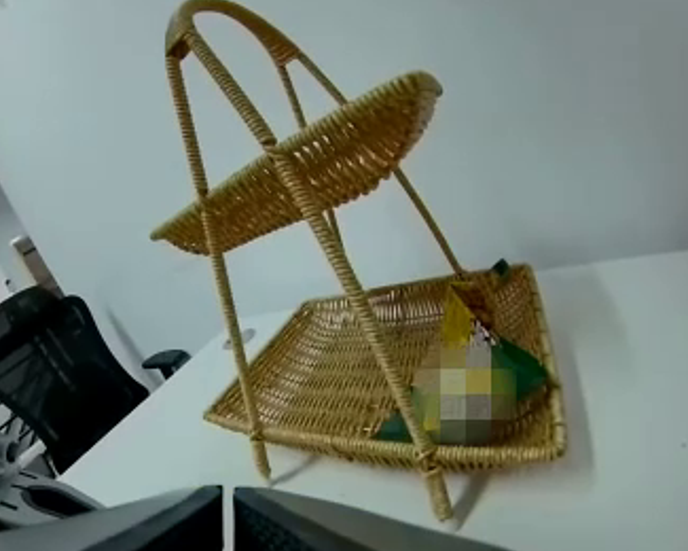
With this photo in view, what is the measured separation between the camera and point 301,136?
143mm

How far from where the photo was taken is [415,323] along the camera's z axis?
35.4cm

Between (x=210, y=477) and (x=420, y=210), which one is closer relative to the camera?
(x=210, y=477)

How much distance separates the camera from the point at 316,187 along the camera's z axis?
15.9cm

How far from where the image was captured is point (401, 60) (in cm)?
40.0

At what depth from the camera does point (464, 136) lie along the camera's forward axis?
1.364ft

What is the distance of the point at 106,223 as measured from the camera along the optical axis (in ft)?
2.642

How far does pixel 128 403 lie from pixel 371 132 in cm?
130.1

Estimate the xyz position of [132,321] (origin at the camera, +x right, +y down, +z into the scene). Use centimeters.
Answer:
(-79.2, 15.9, 102.4)

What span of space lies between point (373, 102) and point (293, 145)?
0.040m

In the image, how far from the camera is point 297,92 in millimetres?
463

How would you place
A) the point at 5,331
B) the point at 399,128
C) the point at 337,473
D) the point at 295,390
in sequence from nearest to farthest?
the point at 399,128 → the point at 337,473 → the point at 295,390 → the point at 5,331

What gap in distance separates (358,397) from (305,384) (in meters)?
0.062

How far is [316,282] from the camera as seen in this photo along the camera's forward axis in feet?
1.992

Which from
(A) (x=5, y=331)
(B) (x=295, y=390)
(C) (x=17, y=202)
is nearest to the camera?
(B) (x=295, y=390)

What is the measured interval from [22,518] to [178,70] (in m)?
0.299

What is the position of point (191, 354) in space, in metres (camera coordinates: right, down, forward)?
(-0.490, 0.258, 0.941)

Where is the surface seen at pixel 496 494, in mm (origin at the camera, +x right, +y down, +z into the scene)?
(103, 127, 174)

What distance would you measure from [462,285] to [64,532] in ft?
0.852

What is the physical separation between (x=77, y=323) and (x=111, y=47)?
96.0cm

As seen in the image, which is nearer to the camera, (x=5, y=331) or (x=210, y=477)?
(x=210, y=477)

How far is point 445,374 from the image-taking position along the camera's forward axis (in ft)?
0.796

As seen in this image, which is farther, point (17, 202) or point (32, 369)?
point (17, 202)
